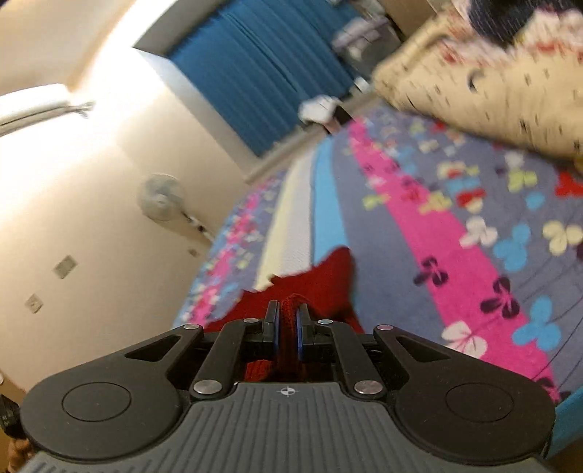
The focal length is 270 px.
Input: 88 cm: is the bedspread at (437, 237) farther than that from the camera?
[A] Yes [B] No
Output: [B]
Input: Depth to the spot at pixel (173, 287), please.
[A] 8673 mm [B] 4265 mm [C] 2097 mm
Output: [C]
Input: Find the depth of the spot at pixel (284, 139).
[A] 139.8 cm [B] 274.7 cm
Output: [B]
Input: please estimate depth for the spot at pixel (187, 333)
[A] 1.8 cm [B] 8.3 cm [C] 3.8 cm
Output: [B]
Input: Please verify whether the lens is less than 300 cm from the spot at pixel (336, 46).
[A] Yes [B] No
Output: [A]
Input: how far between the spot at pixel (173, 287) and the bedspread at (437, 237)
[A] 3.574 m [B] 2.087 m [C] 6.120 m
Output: [B]
